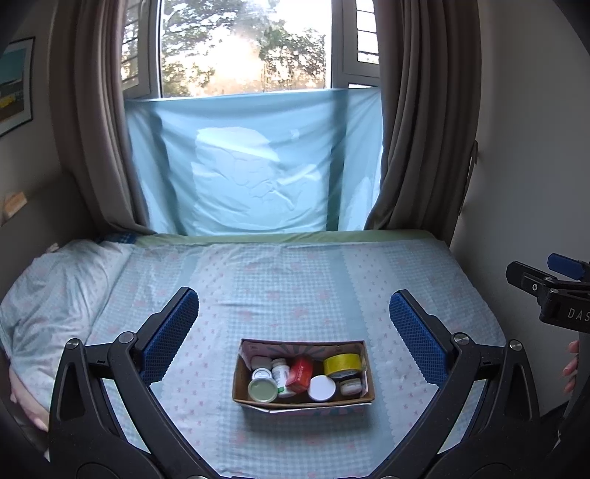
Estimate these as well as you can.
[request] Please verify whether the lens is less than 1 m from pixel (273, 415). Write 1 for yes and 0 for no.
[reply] 1
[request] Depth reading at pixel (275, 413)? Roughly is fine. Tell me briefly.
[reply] Depth: 0.42 m.
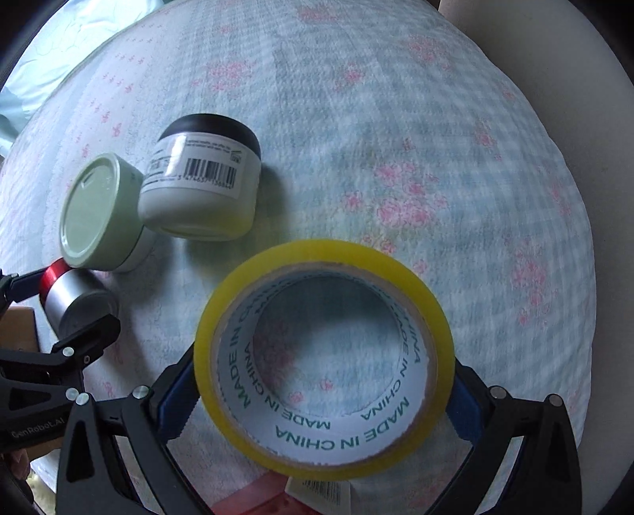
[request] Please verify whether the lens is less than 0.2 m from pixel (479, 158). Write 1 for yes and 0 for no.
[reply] 1
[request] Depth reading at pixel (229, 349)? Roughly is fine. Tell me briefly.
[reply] Depth: 0.09 m.
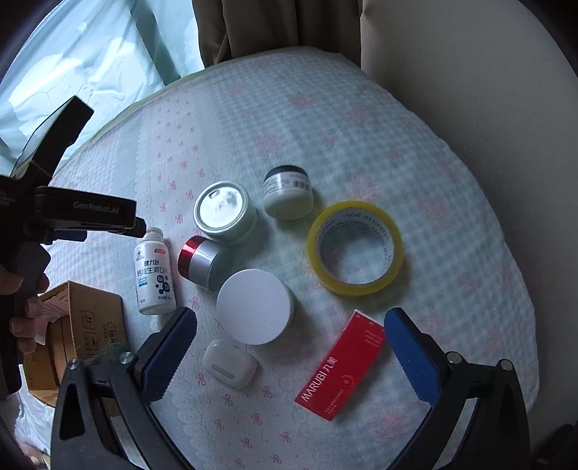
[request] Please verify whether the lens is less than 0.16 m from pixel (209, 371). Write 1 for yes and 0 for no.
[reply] 0
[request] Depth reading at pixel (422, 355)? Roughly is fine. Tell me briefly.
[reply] Depth: 0.07 m.
